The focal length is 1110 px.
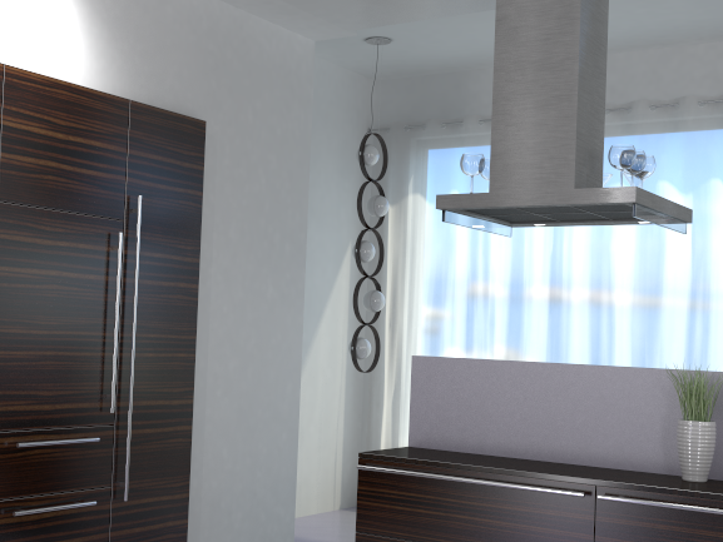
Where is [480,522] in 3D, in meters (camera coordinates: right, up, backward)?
(0.50, -1.06, -4.74)

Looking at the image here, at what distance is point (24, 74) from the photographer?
4.82 meters

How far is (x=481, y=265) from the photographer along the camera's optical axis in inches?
338

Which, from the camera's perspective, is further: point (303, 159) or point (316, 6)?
point (303, 159)

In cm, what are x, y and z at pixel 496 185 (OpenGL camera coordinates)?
(64, 41, -540)

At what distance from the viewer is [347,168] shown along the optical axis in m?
8.91

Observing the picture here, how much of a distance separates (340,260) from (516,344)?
4.99 ft

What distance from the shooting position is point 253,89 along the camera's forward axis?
20.9 feet

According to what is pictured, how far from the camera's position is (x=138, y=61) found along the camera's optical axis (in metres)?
5.55

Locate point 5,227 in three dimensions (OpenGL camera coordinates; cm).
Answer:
(-155, 19, -473)

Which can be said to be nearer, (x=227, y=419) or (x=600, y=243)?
(x=227, y=419)

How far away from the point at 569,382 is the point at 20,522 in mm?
2530

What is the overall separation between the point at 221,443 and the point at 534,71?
259 centimetres

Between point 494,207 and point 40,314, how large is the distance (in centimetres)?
220

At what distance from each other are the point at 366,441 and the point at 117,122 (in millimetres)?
4439

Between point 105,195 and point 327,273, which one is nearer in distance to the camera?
point 105,195

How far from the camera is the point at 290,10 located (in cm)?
629

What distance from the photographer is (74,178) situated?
5081mm

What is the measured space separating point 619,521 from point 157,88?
3.07 metres

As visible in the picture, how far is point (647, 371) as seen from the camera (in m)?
4.91

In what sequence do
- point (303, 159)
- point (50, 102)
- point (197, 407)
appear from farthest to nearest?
point (303, 159) > point (197, 407) > point (50, 102)

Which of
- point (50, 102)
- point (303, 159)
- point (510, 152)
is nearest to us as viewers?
point (50, 102)

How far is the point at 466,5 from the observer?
6.14 m
